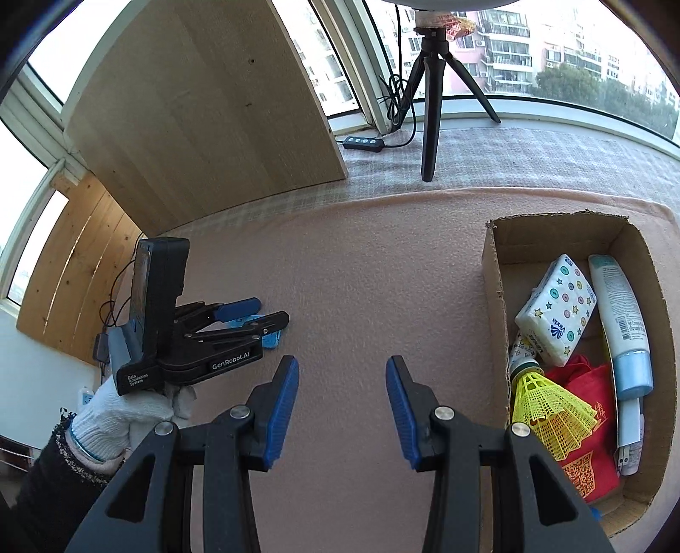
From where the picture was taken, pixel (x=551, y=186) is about twenty-two centimetres away.
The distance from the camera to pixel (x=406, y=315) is twenty-three centimetres.
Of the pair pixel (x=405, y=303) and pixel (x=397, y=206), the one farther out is pixel (x=397, y=206).
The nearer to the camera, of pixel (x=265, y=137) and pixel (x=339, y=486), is pixel (x=339, y=486).
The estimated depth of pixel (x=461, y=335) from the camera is twenty-one centimetres.
